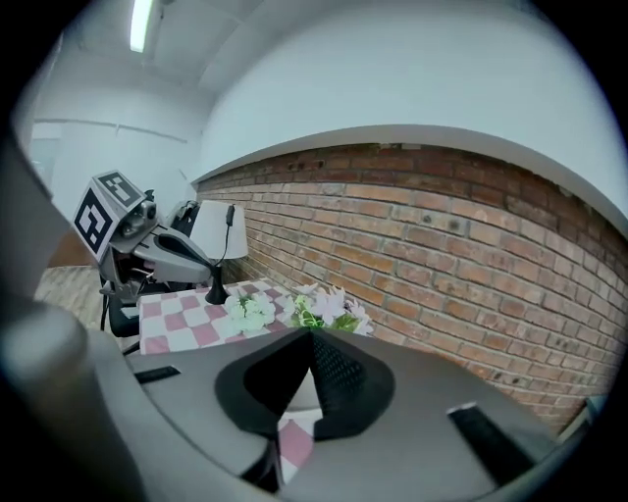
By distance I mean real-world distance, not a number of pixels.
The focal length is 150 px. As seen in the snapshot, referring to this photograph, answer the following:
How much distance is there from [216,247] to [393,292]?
552 millimetres

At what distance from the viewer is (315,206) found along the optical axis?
604 millimetres

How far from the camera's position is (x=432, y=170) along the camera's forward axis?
0.342 meters

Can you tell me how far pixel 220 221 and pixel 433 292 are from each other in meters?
0.655

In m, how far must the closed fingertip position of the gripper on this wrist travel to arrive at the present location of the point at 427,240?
0.437

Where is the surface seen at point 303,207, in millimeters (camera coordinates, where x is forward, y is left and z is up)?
(642, 42, 189)

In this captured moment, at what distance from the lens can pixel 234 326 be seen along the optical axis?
372 mm

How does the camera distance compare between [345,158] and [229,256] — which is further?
[345,158]

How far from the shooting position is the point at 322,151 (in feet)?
1.877

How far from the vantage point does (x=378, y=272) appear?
0.459m

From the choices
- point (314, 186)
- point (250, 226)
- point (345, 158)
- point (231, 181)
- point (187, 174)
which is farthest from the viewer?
point (187, 174)

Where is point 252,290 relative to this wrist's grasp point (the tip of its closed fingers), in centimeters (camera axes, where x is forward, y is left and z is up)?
(51.4, 26.2, -12.9)

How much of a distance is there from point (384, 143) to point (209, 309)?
82.4cm

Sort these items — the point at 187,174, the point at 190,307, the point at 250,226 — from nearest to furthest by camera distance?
the point at 190,307
the point at 250,226
the point at 187,174

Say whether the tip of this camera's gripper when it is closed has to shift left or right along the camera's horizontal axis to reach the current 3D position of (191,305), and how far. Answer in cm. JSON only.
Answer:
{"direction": "left", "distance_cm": 40.5}

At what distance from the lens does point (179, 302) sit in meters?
0.389

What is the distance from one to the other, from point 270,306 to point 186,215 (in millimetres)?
1503

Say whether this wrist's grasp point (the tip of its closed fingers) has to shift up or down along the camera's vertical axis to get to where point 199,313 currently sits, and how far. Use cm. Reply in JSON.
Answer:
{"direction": "down", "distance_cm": 15.1}

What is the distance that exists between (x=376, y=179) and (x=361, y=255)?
0.866 feet

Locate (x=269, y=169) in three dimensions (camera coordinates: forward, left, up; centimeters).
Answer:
(79.4, 25.9, 47.9)

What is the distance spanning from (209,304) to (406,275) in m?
0.663

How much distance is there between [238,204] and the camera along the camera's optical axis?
1.017 metres

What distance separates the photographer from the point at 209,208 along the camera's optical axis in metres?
0.382

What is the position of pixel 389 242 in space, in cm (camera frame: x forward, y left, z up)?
(43.7, -24.0, 2.3)

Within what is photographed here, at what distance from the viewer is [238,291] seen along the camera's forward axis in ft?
1.904

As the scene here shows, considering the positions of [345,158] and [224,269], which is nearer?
[345,158]

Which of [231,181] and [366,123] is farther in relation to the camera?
[231,181]
